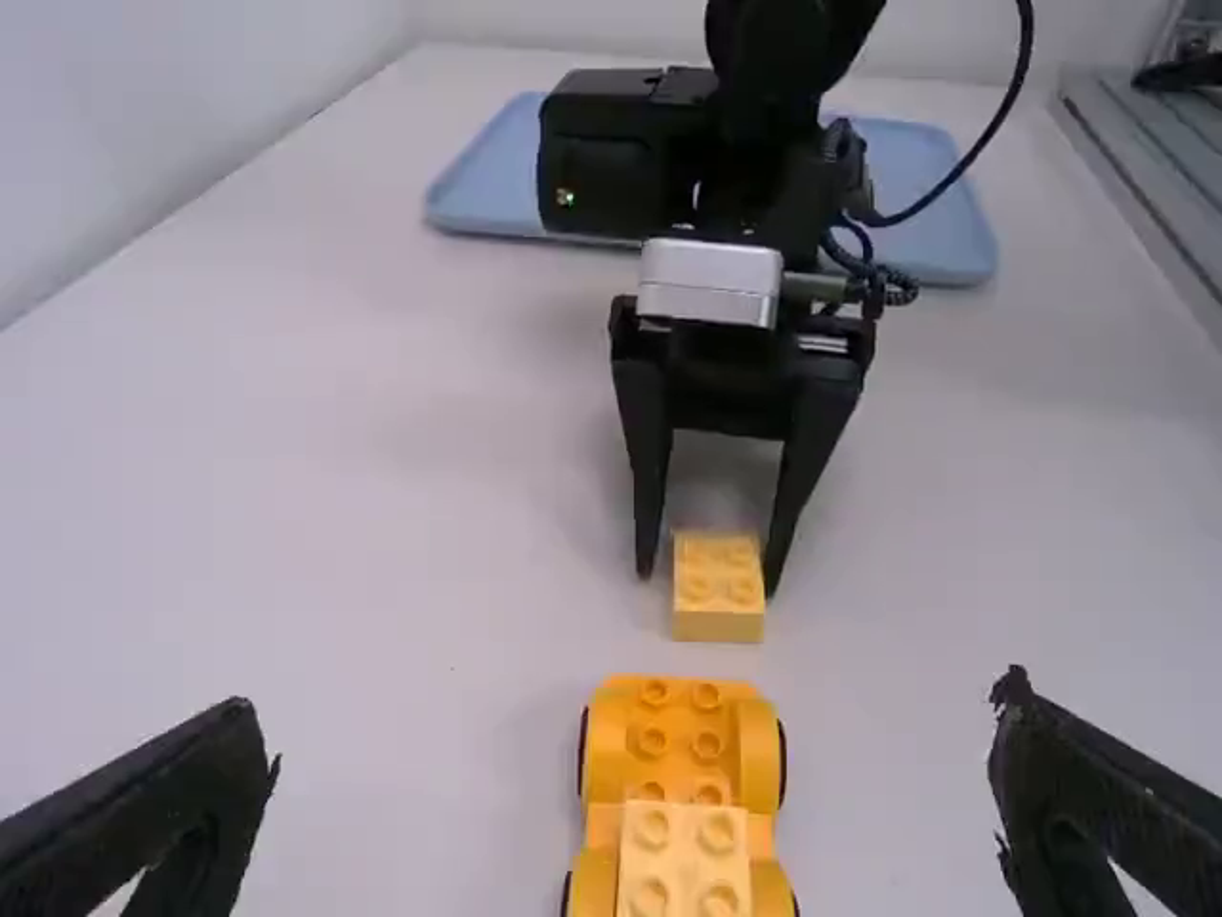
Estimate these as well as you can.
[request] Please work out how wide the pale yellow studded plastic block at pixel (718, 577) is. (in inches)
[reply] About 1.2 inches
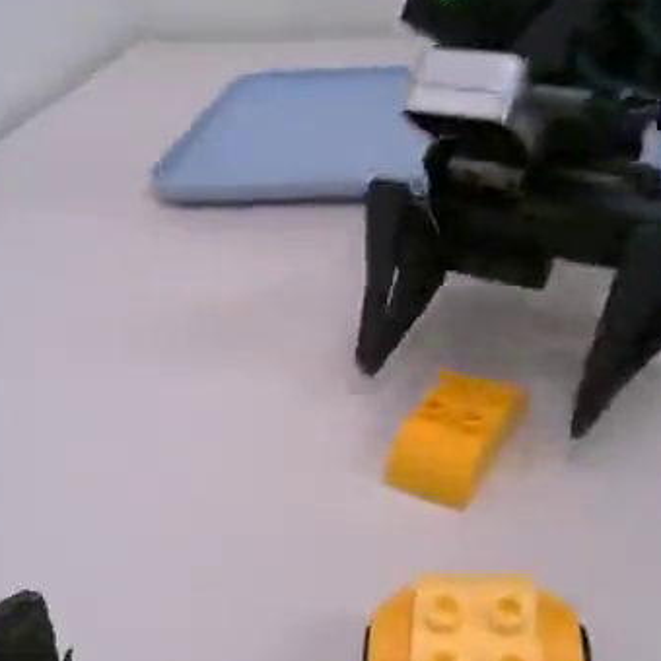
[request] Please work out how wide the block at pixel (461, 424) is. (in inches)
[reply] About 1.3 inches
